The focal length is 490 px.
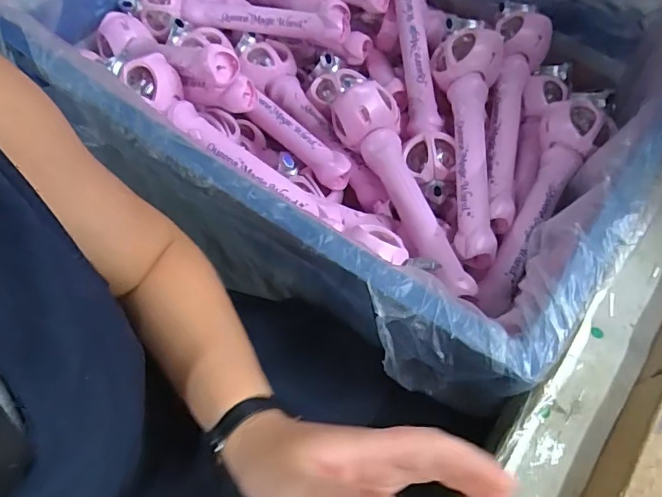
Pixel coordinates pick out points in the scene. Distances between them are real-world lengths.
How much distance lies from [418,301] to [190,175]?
232mm

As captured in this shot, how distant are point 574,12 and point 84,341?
793 millimetres

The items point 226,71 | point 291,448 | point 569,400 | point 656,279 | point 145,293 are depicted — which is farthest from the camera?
point 226,71

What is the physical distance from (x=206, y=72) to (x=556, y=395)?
0.492 meters

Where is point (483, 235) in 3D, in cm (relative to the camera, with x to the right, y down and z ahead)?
(17.8, -1.5, 57.7)

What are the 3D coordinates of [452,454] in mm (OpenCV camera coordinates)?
(58, 98, 237)

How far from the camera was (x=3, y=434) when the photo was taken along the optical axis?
18.3 centimetres

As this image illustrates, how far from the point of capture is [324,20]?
699 millimetres

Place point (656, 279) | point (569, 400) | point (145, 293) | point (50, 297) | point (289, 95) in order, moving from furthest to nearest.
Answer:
point (289, 95) → point (656, 279) → point (569, 400) → point (145, 293) → point (50, 297)

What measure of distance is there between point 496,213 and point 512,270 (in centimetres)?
8.2

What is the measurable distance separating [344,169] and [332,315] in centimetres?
20.5

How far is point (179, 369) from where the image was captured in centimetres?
31.8

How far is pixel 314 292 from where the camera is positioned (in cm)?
54.0

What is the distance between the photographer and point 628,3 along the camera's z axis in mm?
674

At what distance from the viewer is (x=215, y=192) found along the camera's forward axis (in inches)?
17.13

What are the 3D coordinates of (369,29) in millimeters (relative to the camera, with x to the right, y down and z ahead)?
(60, -346, 781)

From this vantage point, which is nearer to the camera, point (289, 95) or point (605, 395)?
point (605, 395)

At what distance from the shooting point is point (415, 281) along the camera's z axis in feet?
1.289

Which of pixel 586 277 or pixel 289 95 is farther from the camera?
pixel 289 95

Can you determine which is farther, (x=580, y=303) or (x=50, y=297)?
(x=580, y=303)

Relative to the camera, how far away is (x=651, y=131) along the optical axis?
46.5 centimetres

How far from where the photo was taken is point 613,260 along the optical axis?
1.351 ft

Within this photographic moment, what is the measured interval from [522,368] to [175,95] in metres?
0.501
